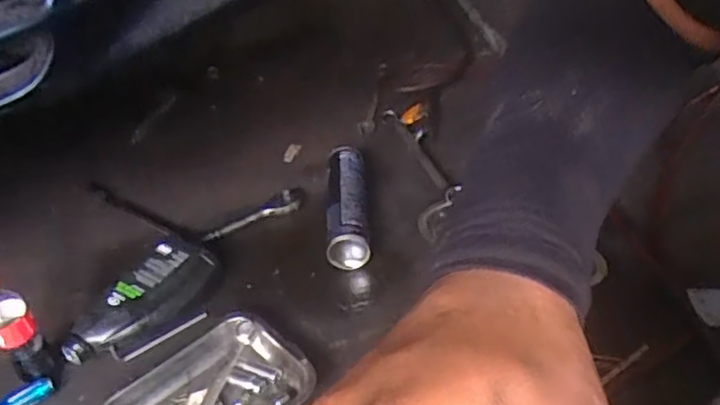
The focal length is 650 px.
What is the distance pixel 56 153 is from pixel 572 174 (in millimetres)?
1102

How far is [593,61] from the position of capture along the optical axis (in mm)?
325

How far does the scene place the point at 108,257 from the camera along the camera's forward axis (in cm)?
105.1

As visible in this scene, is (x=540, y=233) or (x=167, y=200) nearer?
(x=540, y=233)

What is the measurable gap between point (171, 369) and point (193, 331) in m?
0.087

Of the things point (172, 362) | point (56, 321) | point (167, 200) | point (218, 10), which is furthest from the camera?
point (167, 200)

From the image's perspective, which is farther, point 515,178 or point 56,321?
point 56,321

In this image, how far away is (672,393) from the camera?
818 millimetres

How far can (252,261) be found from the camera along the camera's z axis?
989mm

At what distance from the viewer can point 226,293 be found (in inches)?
37.63

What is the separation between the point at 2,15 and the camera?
1.882 feet

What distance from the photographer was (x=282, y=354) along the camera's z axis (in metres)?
0.850

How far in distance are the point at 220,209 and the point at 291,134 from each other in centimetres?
23.4

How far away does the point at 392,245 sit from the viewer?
1.015m

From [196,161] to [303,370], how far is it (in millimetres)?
636

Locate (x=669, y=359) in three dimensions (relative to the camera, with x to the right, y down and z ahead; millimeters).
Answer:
(393, 200, 829)

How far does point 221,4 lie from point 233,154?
573 millimetres

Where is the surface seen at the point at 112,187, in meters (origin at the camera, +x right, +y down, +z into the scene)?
(-0.451, -0.028, 1.173)

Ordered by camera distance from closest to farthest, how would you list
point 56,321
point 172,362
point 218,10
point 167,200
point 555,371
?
point 555,371
point 218,10
point 172,362
point 56,321
point 167,200

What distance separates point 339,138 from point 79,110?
0.521 meters

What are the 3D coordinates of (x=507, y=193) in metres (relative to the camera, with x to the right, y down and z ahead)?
(0.058, -0.003, 0.255)

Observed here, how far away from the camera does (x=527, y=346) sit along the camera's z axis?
198 mm

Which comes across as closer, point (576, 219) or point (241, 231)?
point (576, 219)
